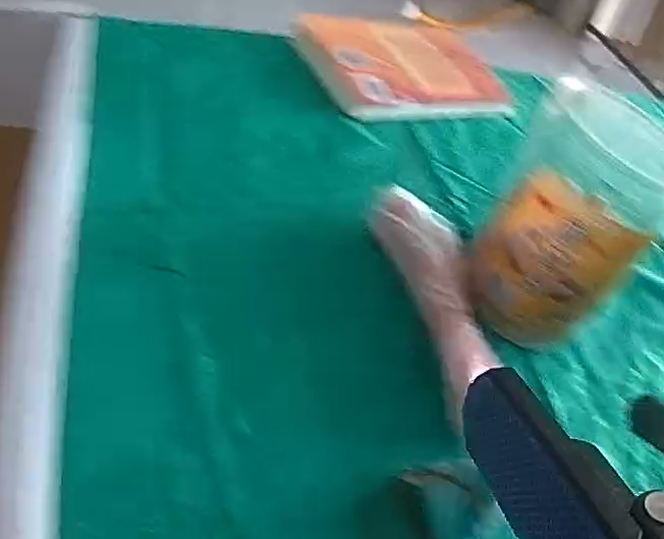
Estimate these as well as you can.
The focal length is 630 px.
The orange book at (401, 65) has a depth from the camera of 606 millimeters.
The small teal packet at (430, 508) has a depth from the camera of 300 millimeters.
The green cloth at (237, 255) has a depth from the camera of 399 millimeters.
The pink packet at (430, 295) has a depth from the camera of 388 millimeters.
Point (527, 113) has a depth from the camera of 662 millimeters.
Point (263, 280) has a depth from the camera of 391 millimeters.
